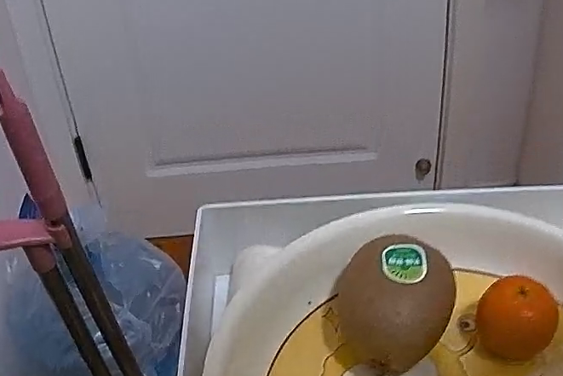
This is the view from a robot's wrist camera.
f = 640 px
Which way should a wrist camera swing, right or left, to re-center its view from the small orange at [517, 315] to the brown kiwi?
left
After trading the spots of the brown kiwi and the small orange at [517, 315], which way would the small orange at [517, 315] have moved in the picture, right or left?
left
